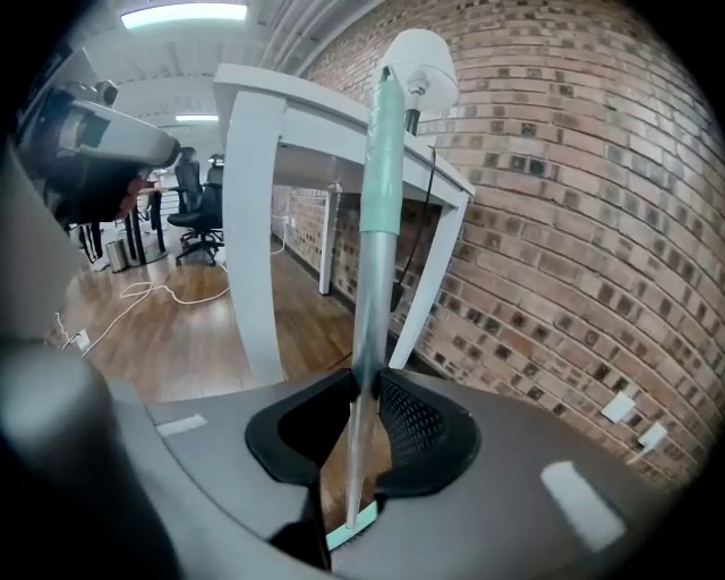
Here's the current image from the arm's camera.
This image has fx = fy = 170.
d(the broom near column 377, row 192, the spot at pixel column 320, row 214) ... 1259 millimeters.
farther from camera (the broom near column 377, row 192 vs the spot at pixel column 435, row 262) ... The spot at pixel column 435, row 262.
Distance (the spot at pixel column 279, row 210, the spot at pixel column 435, row 262) ... 2250 millimeters.
the spot at pixel column 320, row 214 vs the spot at pixel column 339, row 221 farther ... The spot at pixel column 320, row 214.
depth at the spot at pixel column 373, row 267 ... 94 millimeters.
distance from the spot at pixel column 276, row 325 to the spot at pixel column 339, row 221 ... 706 millimeters.
